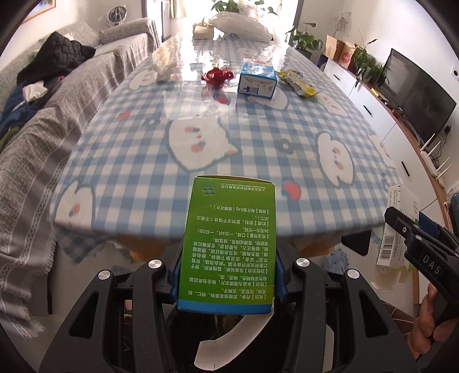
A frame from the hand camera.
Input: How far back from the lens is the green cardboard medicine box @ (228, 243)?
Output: Around 8.3 centimeters.
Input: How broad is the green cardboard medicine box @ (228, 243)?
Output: Around 4.6 centimeters.
